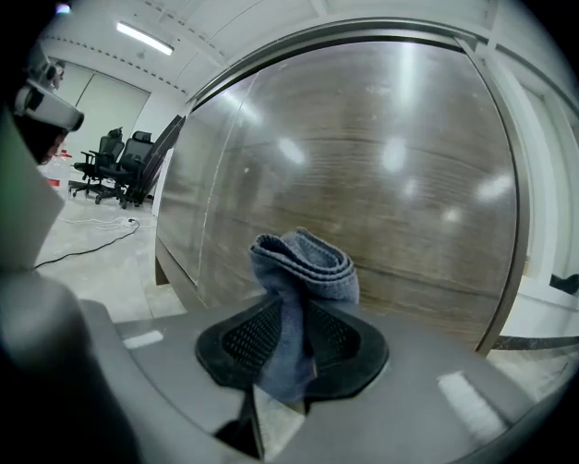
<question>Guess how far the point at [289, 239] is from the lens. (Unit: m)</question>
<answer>0.11 meters.</answer>
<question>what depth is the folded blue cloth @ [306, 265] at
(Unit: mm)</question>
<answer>96 millimeters.</answer>
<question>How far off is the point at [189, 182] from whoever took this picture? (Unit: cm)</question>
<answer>26 centimeters.</answer>
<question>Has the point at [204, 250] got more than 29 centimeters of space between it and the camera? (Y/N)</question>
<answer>N.</answer>
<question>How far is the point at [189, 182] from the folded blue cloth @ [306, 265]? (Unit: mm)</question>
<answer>310 millimeters.</answer>
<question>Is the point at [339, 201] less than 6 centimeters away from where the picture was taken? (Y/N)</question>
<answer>N.</answer>
